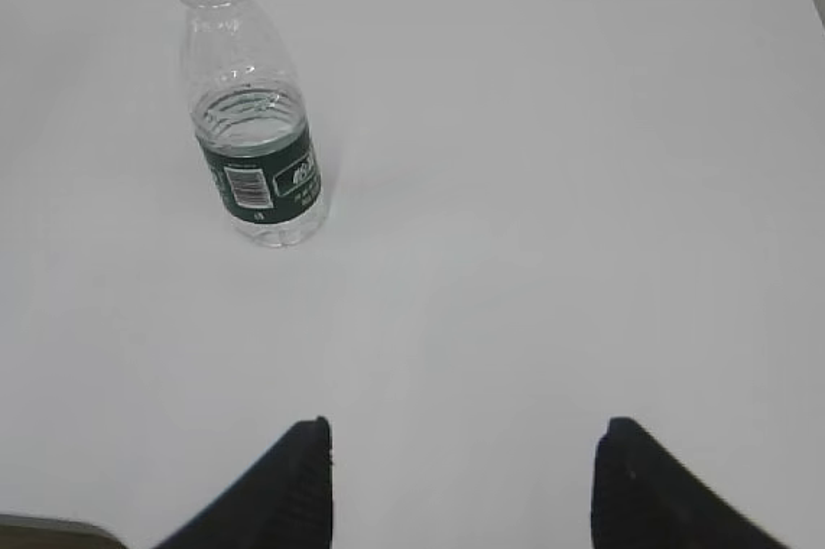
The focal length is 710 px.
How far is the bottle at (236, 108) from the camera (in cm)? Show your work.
Physical span: about 5.4 cm
Edge pixels: (192, 120), (300, 93)
Apparent span = sqrt((300 - 192)^2 + (120 - 93)^2) = 111 px
Depth = focal length * physical span / apparent span = 710 * 5.4 / 111 = 34.5 cm
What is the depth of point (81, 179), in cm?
46.3
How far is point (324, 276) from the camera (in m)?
0.418
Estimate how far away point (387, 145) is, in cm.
48.8
